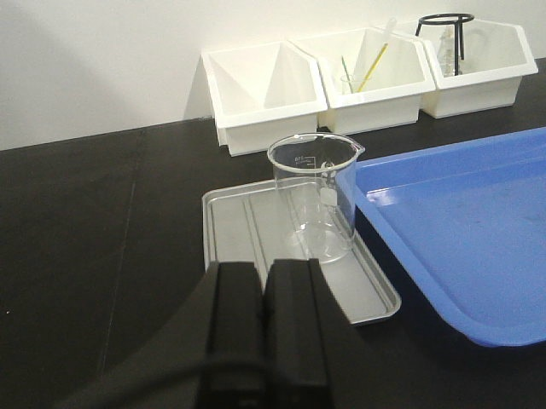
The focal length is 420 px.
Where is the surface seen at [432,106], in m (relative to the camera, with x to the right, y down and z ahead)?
(0.256, -0.120, 0.636)

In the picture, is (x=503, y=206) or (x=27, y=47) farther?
(x=27, y=47)

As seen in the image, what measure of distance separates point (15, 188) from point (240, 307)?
24.04 inches

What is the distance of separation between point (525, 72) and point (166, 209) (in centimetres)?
53.5

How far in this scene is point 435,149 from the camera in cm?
47.7

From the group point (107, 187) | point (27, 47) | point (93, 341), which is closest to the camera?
point (93, 341)

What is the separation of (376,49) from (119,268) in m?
0.550

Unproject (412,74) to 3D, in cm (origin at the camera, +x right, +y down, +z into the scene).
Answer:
(21.8, -16.4, 61.5)

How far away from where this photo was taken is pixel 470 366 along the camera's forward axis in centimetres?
27.0

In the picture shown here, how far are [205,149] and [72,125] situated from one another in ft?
0.904

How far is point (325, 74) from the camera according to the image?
1.921ft

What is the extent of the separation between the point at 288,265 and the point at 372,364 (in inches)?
1.61

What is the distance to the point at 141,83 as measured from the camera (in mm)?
737

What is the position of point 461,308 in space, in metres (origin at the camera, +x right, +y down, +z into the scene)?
(0.146, 0.090, 0.312)

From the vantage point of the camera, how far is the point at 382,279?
33.7 cm

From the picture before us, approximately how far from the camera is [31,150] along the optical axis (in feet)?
2.394

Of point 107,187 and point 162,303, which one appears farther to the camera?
point 107,187

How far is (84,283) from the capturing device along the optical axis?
39.0cm

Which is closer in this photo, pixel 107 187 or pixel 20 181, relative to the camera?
pixel 107 187

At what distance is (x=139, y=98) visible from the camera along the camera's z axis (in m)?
0.749

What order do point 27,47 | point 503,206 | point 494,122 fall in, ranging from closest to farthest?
point 503,206, point 494,122, point 27,47

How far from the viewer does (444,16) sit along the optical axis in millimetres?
700
